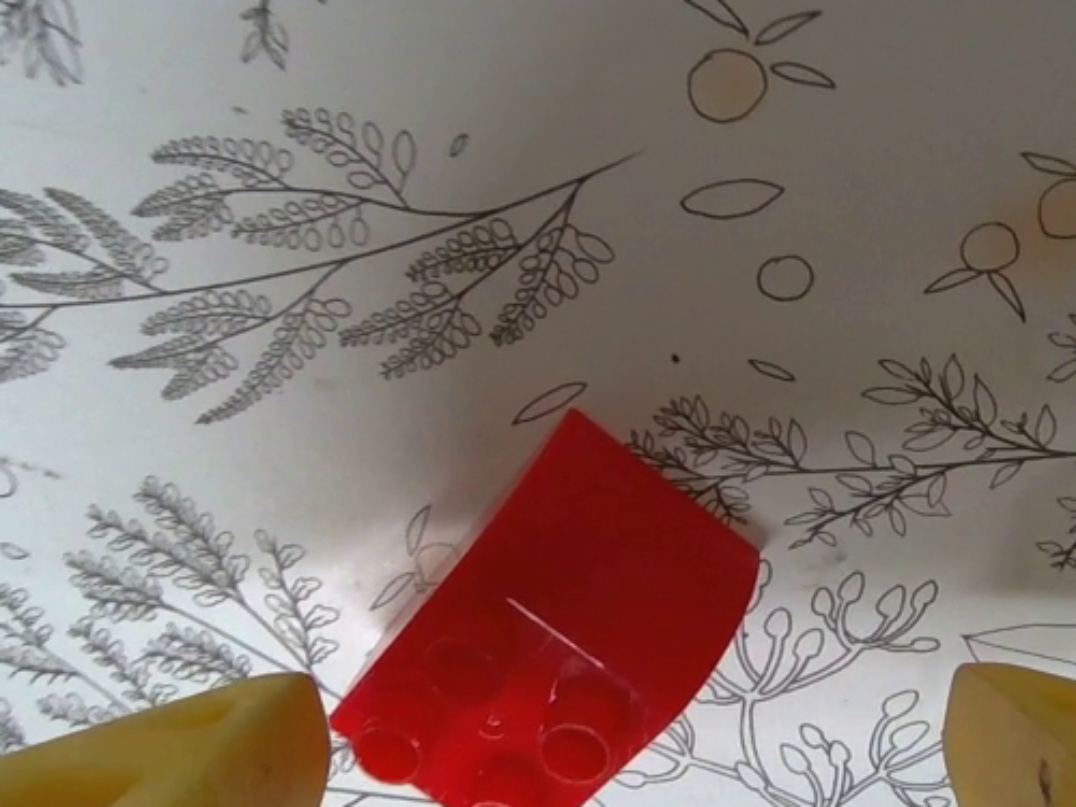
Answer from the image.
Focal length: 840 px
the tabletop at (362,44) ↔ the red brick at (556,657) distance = 3.0 in
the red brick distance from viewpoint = 4.0 in
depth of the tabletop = 3.8 in
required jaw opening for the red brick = 1.3 in
